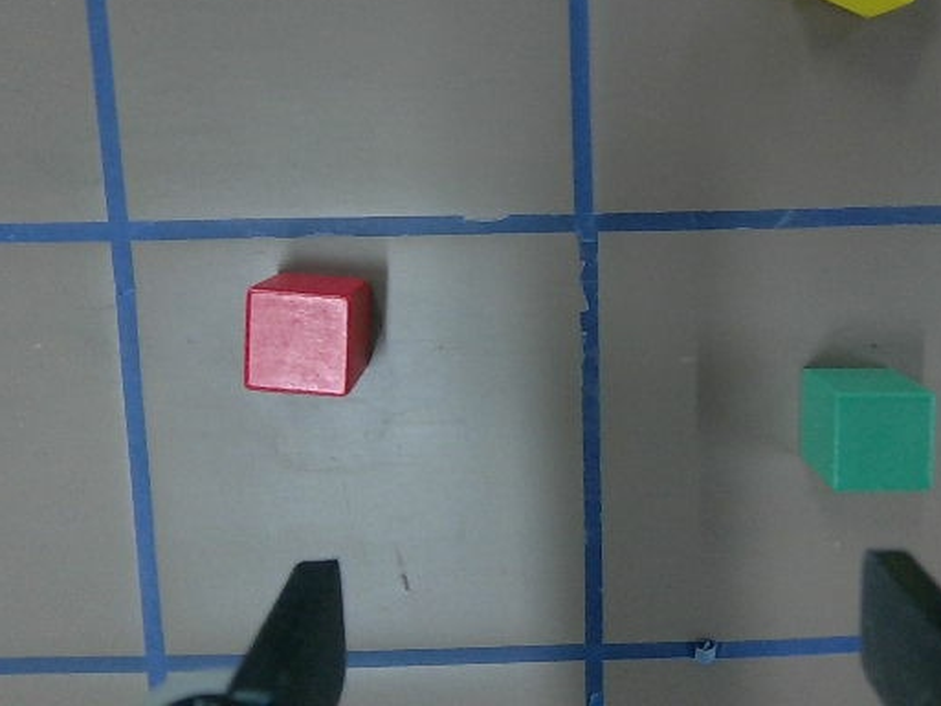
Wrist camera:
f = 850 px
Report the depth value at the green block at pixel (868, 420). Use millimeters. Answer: 406 mm
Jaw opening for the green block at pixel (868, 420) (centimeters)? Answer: 6.4 cm
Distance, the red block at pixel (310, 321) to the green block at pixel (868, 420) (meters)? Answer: 0.267 m
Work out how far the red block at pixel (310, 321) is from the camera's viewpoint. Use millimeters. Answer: 393 mm
